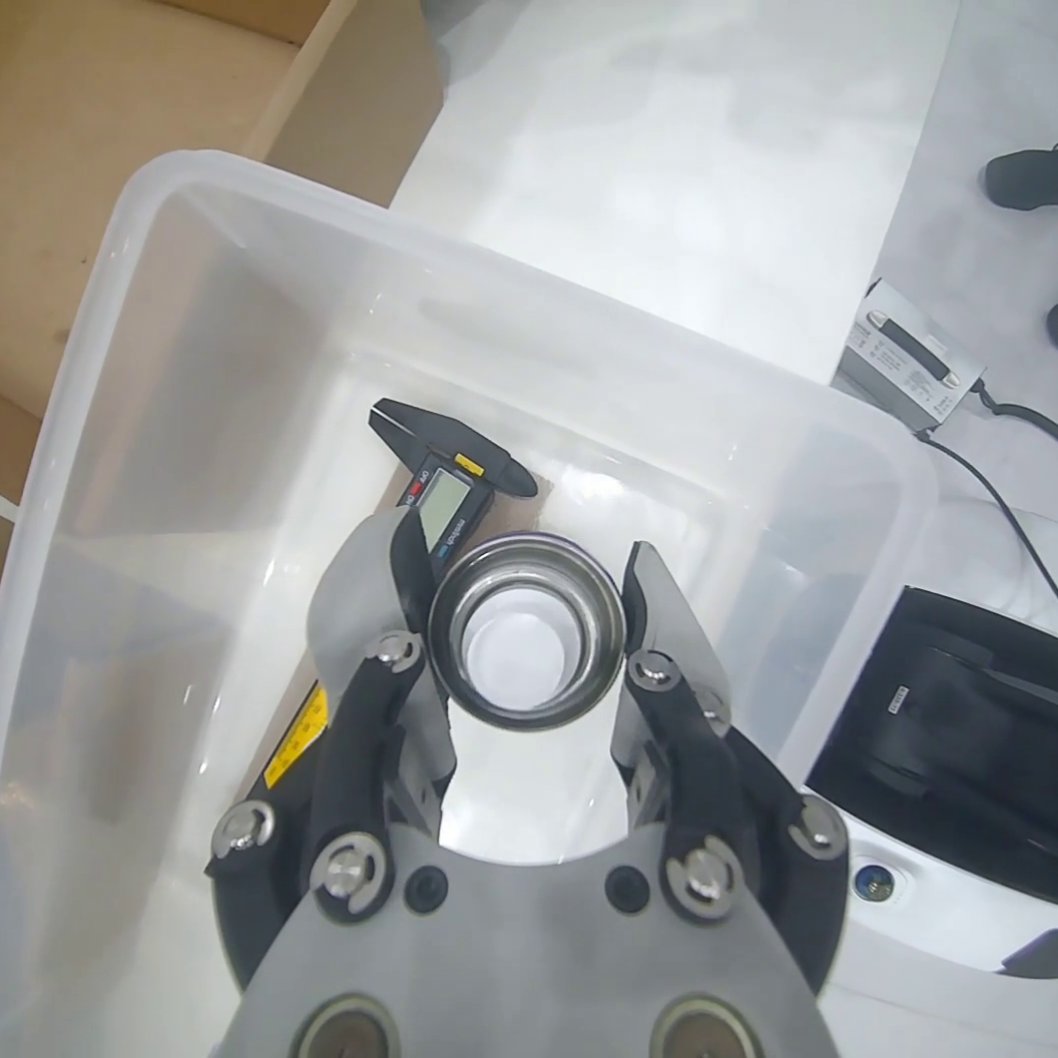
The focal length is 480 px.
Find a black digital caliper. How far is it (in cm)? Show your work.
Position in the image: (458, 468)
Opposite edges: (377, 401), (479, 521)
Size in the image = sqrt((479 - 377)^2 + (521 - 401)^2) = 157 px
Physical size ≈ 6.5 cm
Depth = focal length * physical size / size in the image = 480 * 6.5 / 157 = 19.9 cm
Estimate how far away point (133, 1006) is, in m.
0.23
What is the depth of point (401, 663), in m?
0.10
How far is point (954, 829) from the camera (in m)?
0.59
